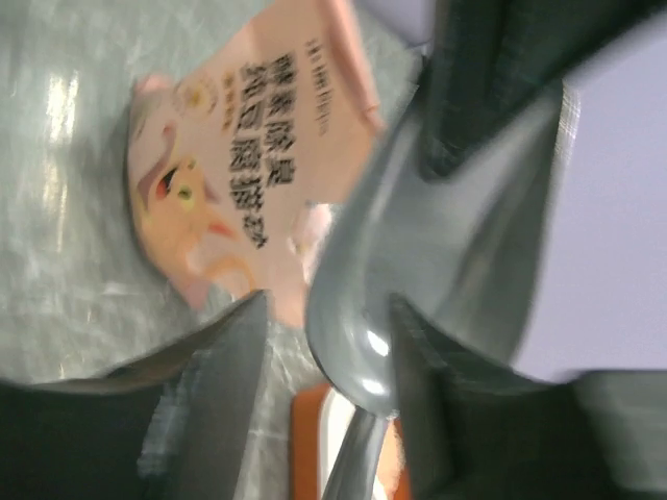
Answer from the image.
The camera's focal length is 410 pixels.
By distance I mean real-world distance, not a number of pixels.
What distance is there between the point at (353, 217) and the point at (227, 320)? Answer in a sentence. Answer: Taking depth into account, the point at (353, 217) and the point at (227, 320) are 6.6 cm apart.
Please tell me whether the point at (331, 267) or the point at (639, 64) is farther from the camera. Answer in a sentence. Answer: Measured from the camera, the farther of the point at (331, 267) and the point at (639, 64) is the point at (639, 64).
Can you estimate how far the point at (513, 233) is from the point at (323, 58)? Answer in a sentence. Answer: Measured in 3D, the distance from the point at (323, 58) to the point at (513, 233) is 18.8 cm.
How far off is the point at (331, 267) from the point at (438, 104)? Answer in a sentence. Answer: The vector from the point at (438, 104) to the point at (331, 267) has a length of 7.0 cm.
